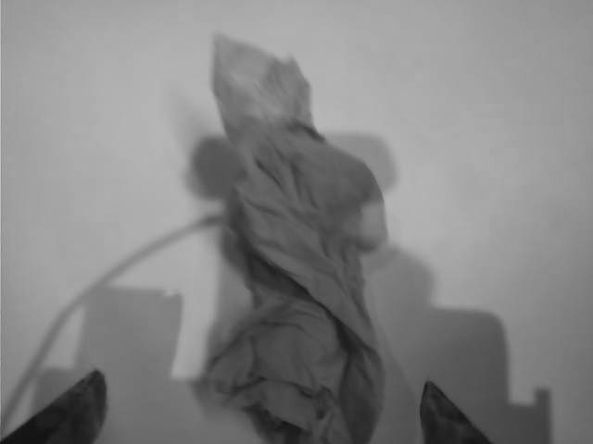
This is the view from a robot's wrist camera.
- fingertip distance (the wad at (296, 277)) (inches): 2.0
